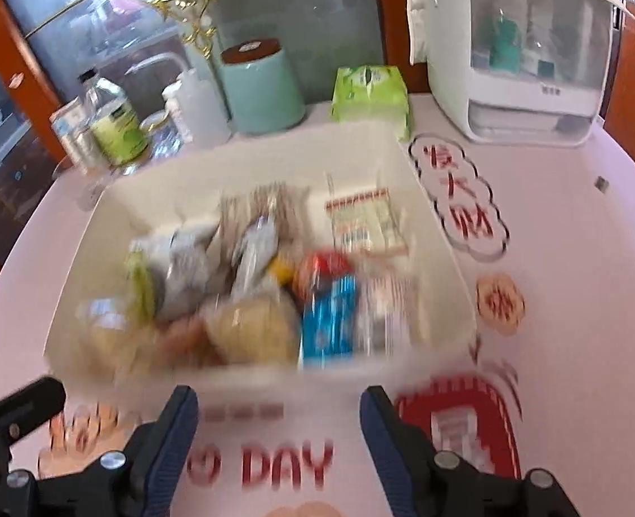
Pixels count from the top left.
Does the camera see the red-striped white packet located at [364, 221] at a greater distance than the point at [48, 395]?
yes

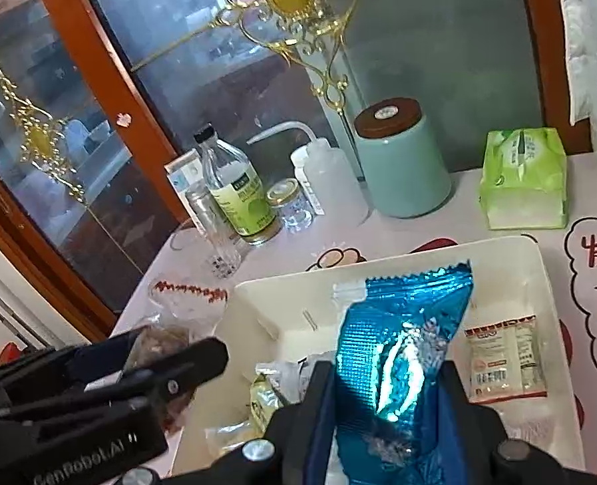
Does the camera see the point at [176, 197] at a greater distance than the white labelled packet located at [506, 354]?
yes

